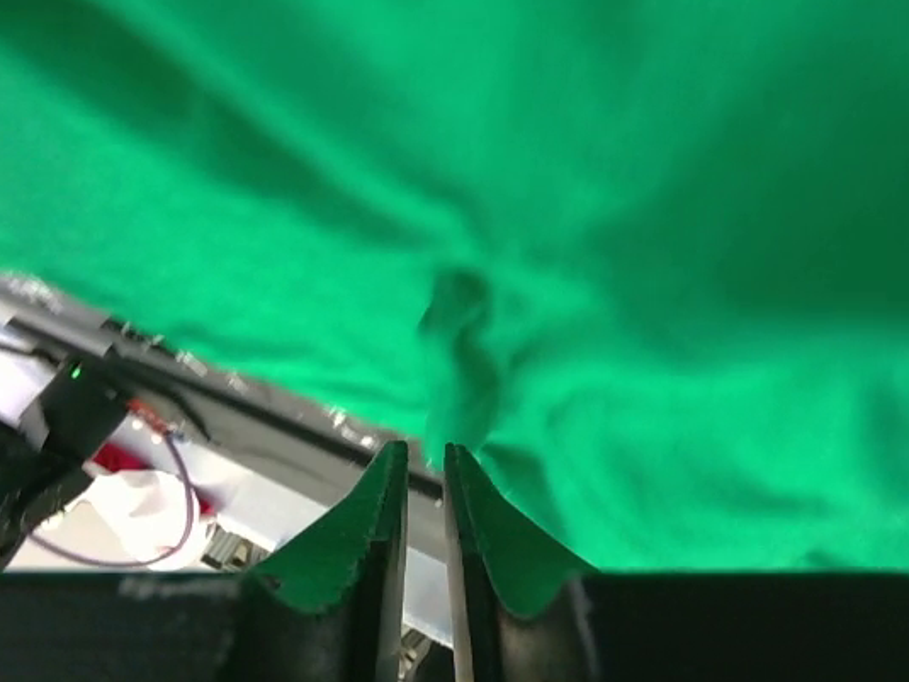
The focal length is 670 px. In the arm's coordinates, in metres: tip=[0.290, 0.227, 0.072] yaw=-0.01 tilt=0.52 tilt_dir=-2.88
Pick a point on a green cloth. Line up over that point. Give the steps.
Green cloth: pixel (612, 221)
Spot straight below the gripper: (531, 279)
Offset right in the picture ≈ 0.016 m
Offset up in the picture ≈ 0.028 m
Picture right, in the arm's axes = (cos(yaw), sin(yaw)) = (cos(-0.01), sin(-0.01)) = (1.000, -0.010)
Picture up, in the arm's axes = (-sin(yaw), cos(yaw)) = (0.010, 1.000)
Move = offset right × picture right + offset up × picture up = 0.016 × (1.000, -0.010) + 0.028 × (0.010, 1.000) = (0.016, 0.028) m
Goal = tip + move = (0.290, 0.227) + (0.016, 0.028) = (0.306, 0.255) m
Length of the move = √(0.016² + 0.028²) = 0.032 m
Already lined up (within 0.02 m)? 0.032 ≥ 0.02, so no
